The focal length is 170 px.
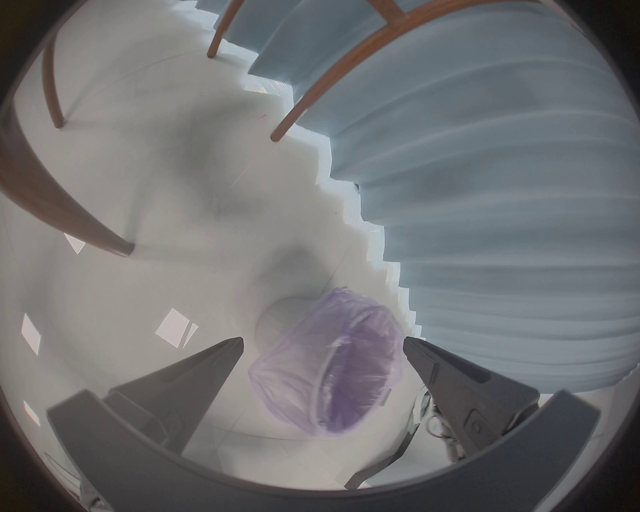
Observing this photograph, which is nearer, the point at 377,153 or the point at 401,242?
the point at 377,153

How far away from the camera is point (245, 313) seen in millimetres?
353

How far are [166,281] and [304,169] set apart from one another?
0.436m

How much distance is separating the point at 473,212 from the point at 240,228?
60.5 centimetres

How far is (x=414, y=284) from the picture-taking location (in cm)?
71.4

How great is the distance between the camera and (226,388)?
1.008 ft

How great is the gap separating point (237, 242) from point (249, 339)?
222 mm

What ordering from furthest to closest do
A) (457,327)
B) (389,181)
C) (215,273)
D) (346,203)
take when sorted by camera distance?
1. (457,327)
2. (346,203)
3. (389,181)
4. (215,273)

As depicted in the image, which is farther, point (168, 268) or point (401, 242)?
point (401, 242)

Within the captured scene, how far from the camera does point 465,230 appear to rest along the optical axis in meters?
0.444

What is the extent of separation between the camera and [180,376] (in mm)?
44

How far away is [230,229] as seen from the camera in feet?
1.107

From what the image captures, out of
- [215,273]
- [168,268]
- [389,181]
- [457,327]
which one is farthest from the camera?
[457,327]

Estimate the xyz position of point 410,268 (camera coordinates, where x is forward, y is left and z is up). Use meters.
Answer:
(0.728, -0.409, -0.055)

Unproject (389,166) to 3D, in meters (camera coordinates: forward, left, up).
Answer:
(0.421, -0.188, 0.246)

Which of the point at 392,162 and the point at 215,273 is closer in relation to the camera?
the point at 215,273

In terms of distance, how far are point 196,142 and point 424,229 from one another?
699 millimetres

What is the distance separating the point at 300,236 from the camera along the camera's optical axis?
0.456 meters

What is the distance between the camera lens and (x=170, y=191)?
0.833ft

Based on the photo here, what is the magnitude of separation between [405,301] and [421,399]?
4.237 feet

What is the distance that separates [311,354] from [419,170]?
510 millimetres

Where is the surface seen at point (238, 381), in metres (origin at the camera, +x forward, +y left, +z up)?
(0.326, 0.191, -0.291)

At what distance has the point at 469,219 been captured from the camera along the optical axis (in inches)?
16.97
